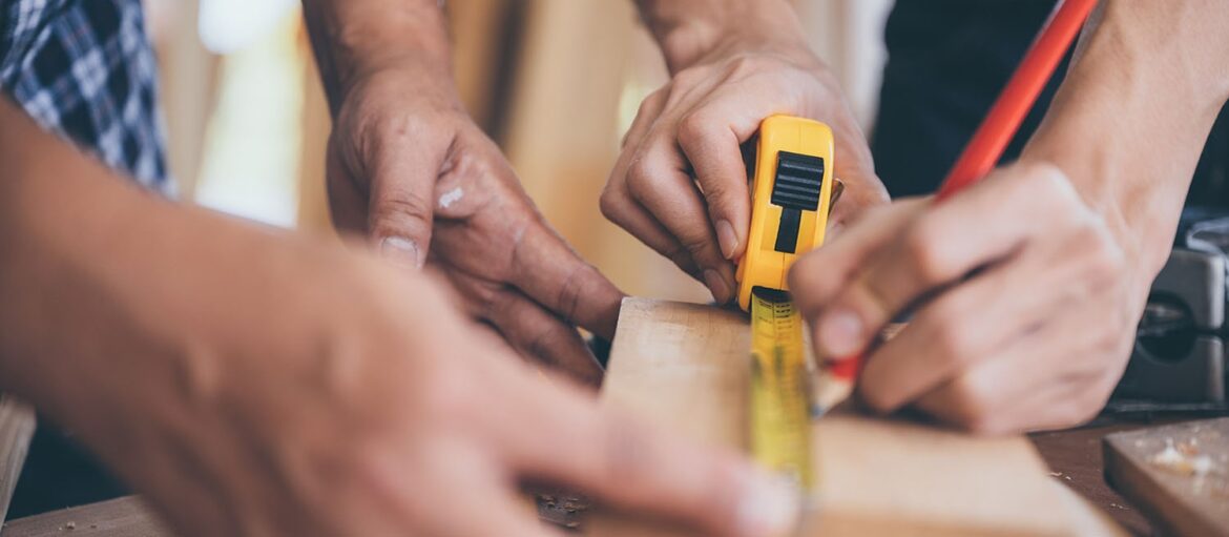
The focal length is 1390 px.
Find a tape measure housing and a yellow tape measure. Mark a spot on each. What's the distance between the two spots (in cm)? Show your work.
Tape measure housing: at (786, 200), depth ≈ 48.0 cm
Yellow tape measure: at (767, 285), depth ≈ 48.5 cm
Offset in the image plane ≈ 3.0 cm
Depth offset = 48.5 − 48.0 = 0.5 cm
Straight-line distance = √(offset in the image plane² + depth offset²) = √(3.0² + 0.5²) = 3.0 cm
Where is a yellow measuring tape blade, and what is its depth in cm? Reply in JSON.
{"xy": [778, 389], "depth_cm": 40.7}
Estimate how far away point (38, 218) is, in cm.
33.2
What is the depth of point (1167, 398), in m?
0.534
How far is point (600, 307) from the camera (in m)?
0.544
